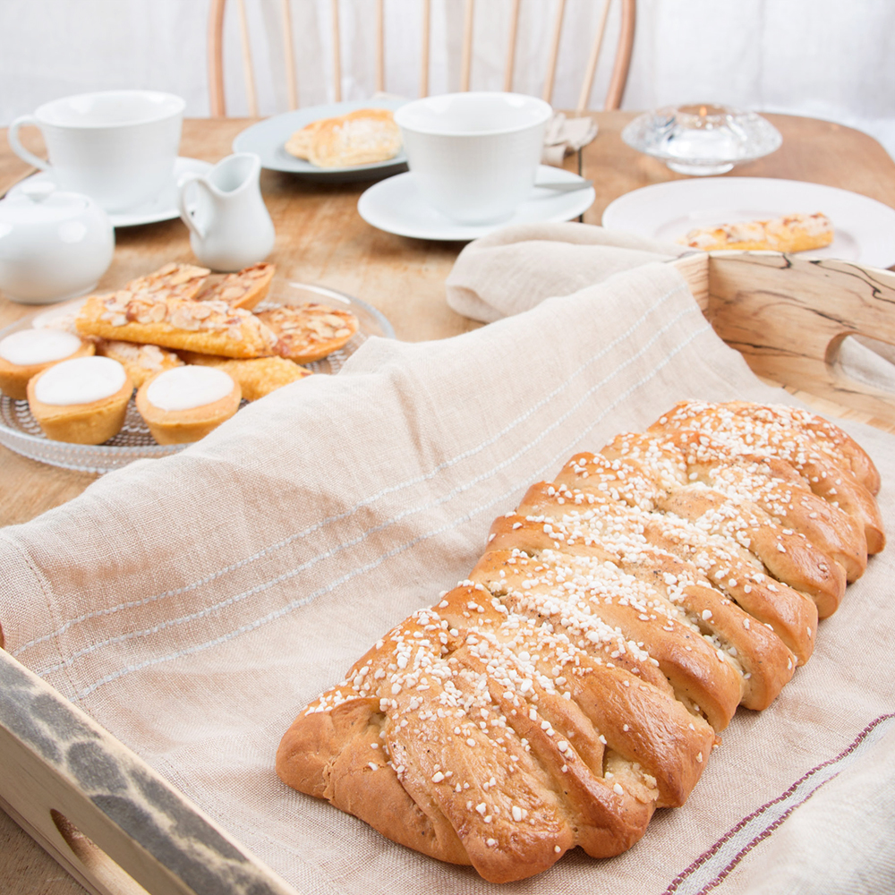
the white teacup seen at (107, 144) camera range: 95.2 cm
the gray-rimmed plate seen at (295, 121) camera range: 116.1 cm
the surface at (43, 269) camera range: 86.7 cm
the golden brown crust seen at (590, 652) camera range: 61.8 cm
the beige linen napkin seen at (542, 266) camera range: 86.7 cm
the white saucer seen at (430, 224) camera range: 96.6 cm
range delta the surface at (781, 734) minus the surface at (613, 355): -16.7 cm
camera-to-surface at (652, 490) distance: 69.3 cm
